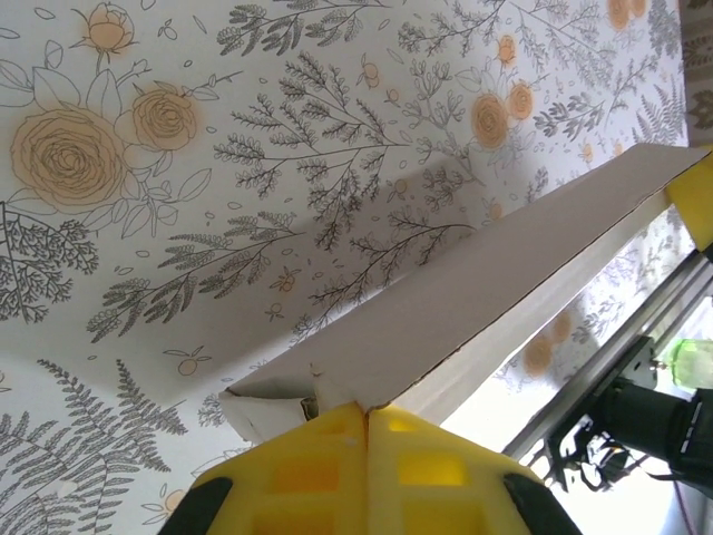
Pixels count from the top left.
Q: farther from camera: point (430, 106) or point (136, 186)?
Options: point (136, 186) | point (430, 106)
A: point (430, 106)
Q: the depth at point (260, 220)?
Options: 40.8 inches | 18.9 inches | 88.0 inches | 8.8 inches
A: 8.8 inches
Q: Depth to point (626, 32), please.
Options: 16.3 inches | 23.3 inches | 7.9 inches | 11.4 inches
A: 16.3 inches
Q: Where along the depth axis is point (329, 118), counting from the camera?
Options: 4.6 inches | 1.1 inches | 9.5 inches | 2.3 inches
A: 9.5 inches
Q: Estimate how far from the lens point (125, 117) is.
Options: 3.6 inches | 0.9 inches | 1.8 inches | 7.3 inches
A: 7.3 inches
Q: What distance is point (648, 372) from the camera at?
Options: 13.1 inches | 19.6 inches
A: 19.6 inches
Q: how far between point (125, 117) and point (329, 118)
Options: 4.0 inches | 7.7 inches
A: 4.0 inches
